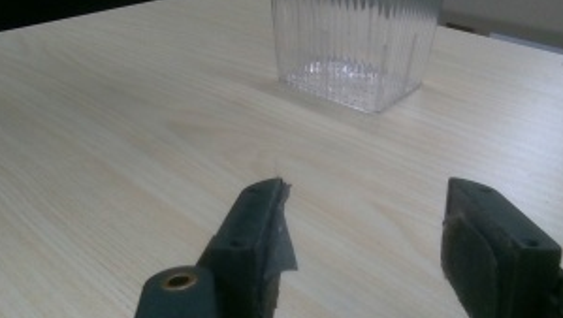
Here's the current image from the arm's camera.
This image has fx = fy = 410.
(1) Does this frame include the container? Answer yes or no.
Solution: yes
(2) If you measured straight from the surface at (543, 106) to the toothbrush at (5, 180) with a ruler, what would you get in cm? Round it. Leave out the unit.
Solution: no toothbrush in this image
